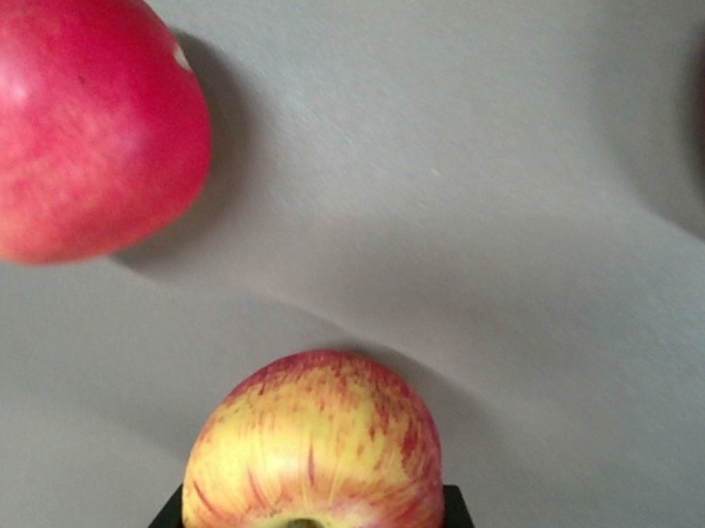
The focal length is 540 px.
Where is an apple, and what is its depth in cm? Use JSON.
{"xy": [312, 507], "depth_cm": 11.6}
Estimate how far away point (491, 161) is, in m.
0.166
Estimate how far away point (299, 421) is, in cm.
11.9
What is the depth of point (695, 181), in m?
0.159
